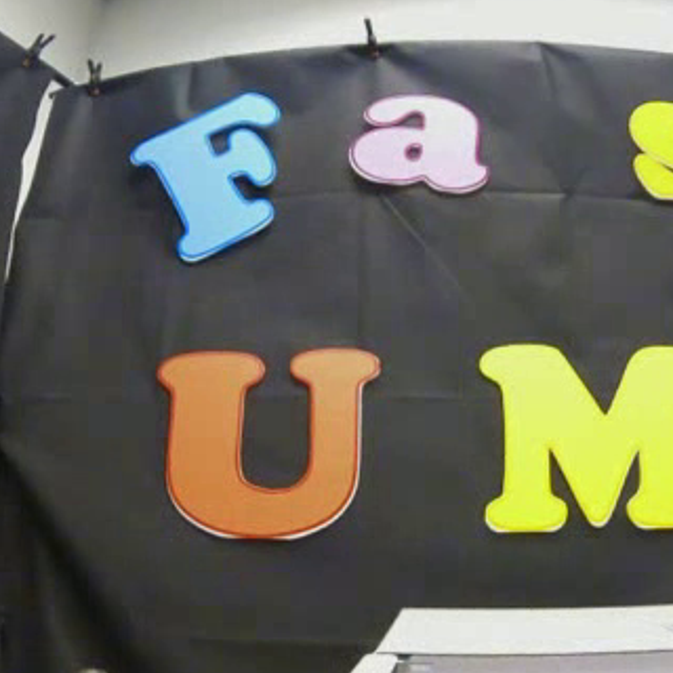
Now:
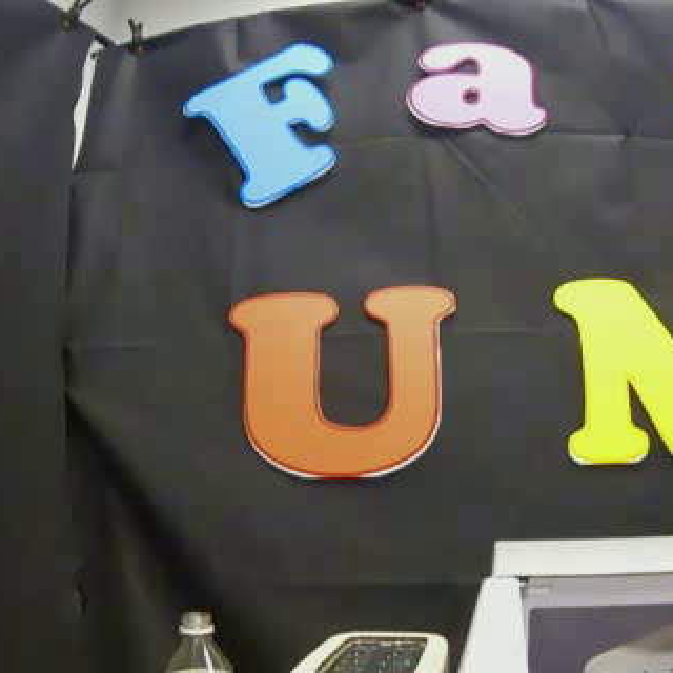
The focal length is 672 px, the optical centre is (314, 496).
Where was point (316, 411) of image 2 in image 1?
[237, 471]
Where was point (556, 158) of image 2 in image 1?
[494, 218]
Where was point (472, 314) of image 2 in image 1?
[396, 378]
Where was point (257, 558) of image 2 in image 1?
[173, 612]
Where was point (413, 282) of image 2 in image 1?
[340, 344]
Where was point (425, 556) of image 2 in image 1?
[336, 617]
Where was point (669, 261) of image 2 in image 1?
[602, 326]
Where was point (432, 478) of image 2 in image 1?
[346, 541]
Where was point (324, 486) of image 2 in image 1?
[241, 546]
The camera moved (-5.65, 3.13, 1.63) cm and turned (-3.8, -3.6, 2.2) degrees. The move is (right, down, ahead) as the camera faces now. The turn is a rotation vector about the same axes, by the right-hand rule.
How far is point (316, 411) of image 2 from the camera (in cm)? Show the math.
In image 1: (237, 471)
Lens distortion: too large to triangulate
Estimated depth ≈ 91.0 cm
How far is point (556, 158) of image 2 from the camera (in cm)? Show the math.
In image 1: (494, 218)
Lens distortion: too large to triangulate
Estimated depth ≈ 86.2 cm
